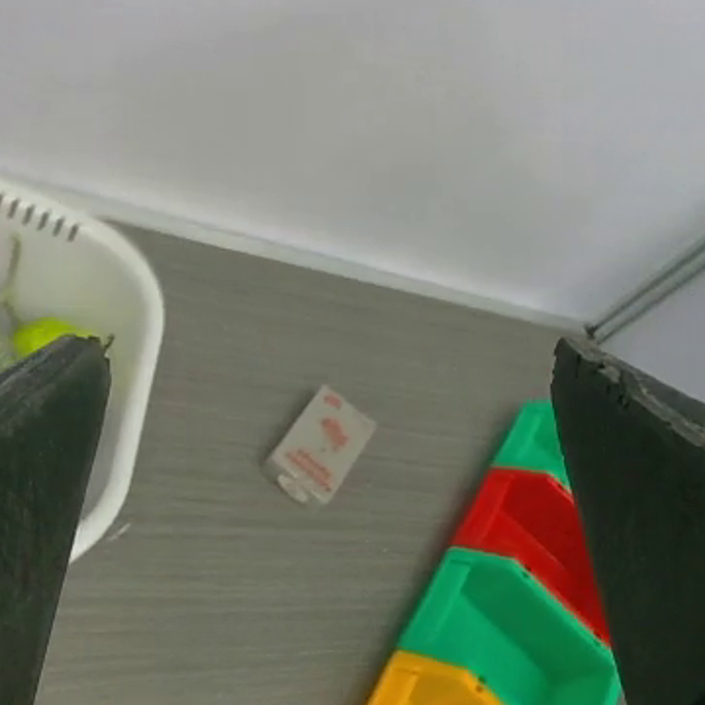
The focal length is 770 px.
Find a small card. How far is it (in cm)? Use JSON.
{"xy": [310, 463], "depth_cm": 71.5}
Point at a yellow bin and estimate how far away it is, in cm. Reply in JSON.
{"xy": [423, 694], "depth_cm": 63.1}
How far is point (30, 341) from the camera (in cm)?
61.0
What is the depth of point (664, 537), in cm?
10.0
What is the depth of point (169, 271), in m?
0.80
